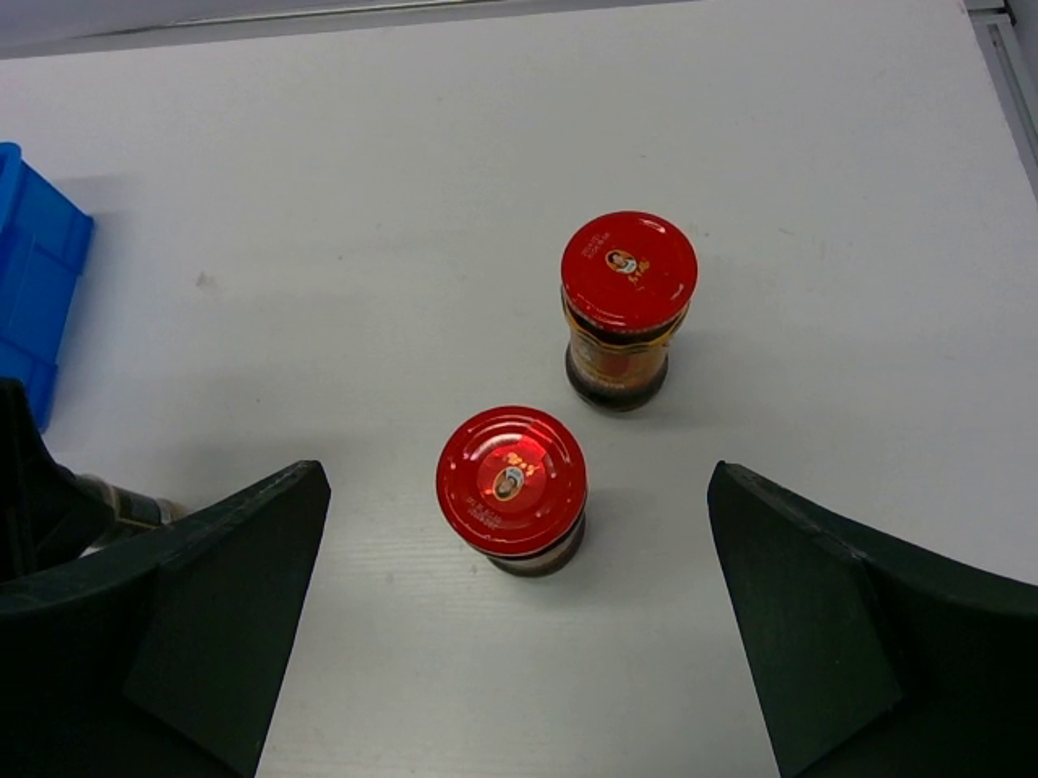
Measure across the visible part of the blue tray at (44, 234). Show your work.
Actual span ≈ 18.0 cm
Edges: (47, 182), (47, 425)
Span in pixels = 425 - 182 = 243 px
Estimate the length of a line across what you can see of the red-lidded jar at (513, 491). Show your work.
Actual span ≈ 6.4 cm
Edges: (437, 491), (586, 491)
Span in pixels = 586 - 437 = 149 px
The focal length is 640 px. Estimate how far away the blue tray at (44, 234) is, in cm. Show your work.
Depth = focal length · actual span / span in pixels = 640 · 18.0 / 243 = 47.4 cm
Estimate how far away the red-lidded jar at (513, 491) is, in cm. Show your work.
Depth = focal length · actual span / span in pixels = 640 · 6.4 / 149 = 27.5 cm
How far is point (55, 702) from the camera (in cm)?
6.4
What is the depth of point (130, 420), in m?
0.45
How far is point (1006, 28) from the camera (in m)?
0.54
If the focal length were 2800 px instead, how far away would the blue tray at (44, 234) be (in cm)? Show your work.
Depth = focal length · actual span / span in pixels = 2800 · 18.0 / 243 = 207.4 cm
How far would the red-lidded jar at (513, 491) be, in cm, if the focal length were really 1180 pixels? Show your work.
Depth = focal length · actual span / span in pixels = 1180 · 6.4 / 149 = 50.7 cm
